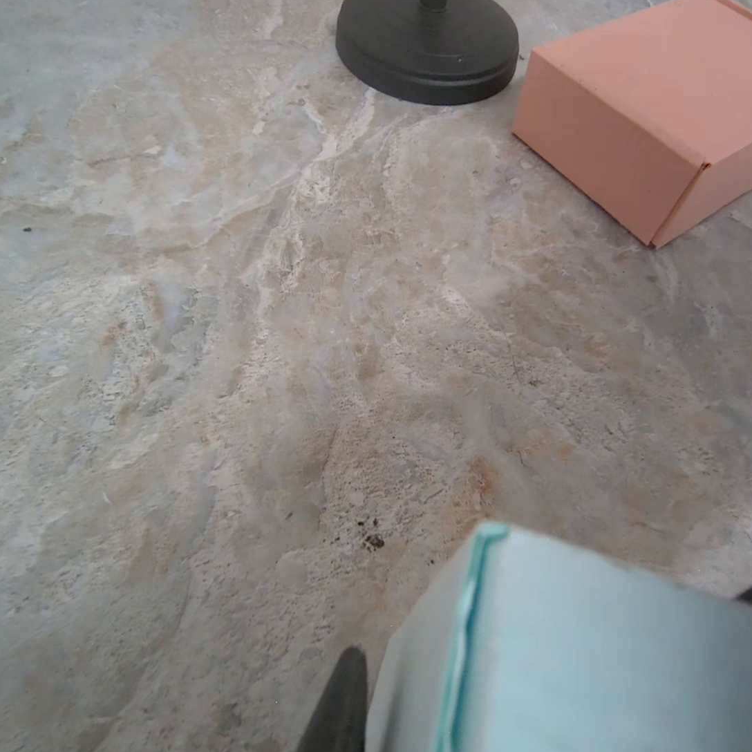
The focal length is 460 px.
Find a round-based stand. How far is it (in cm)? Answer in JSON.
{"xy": [434, 57], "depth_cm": 26.9}
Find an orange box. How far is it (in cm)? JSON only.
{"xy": [669, 106], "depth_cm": 21.6}
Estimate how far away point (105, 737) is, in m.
0.12
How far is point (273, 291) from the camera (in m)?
0.20
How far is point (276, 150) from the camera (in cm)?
24.3
